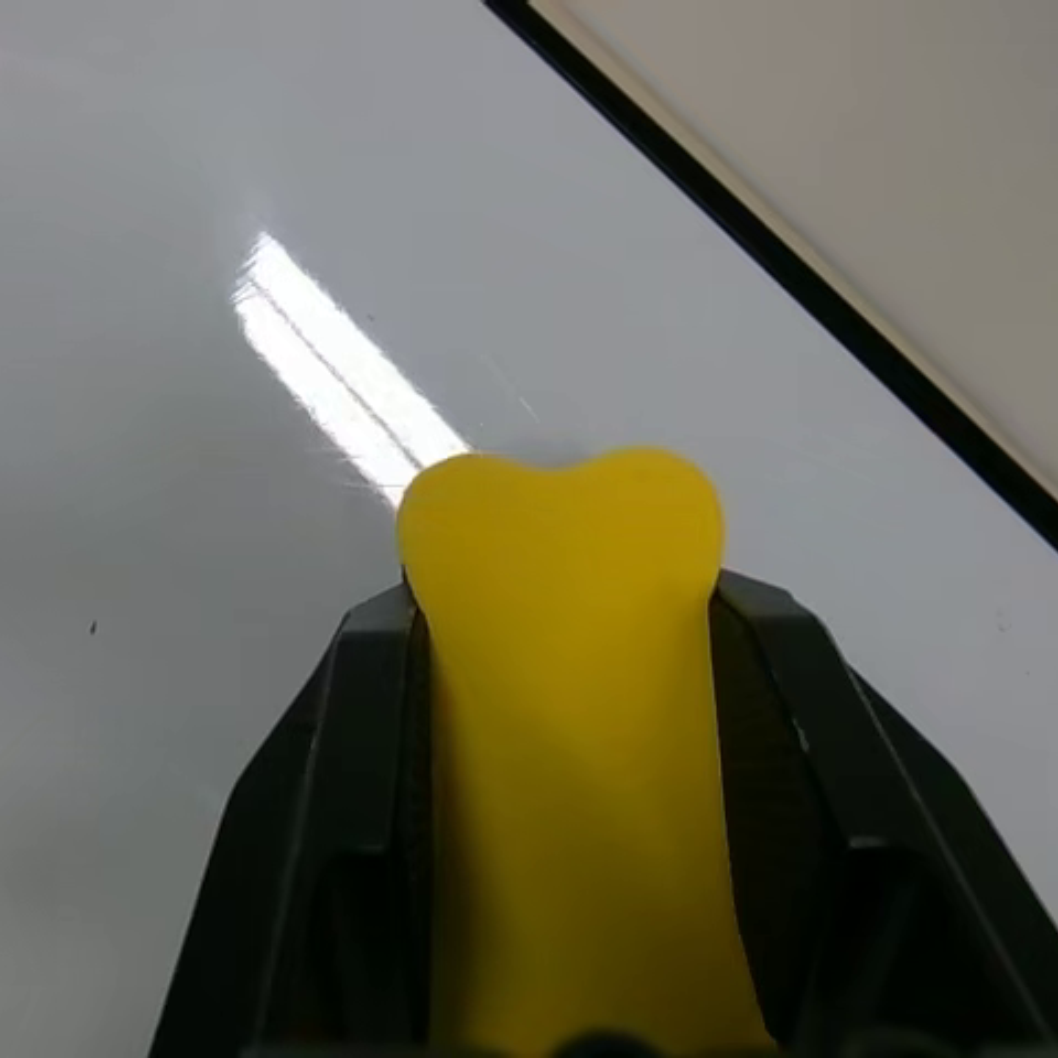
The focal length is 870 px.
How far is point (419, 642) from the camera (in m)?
0.084
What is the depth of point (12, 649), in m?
0.119
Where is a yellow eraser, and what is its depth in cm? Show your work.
Pixel: (560, 662)
Edges: (443, 765), (717, 741)
Span in the image = sqrt((717 - 443)^2 + (765 - 741)^2) = 275 px
Actual span: about 2.6 cm
Distance = focal length * actual span / span in the image = 870 * 2.6 / 275 = 8.2 cm
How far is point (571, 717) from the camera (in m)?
0.083
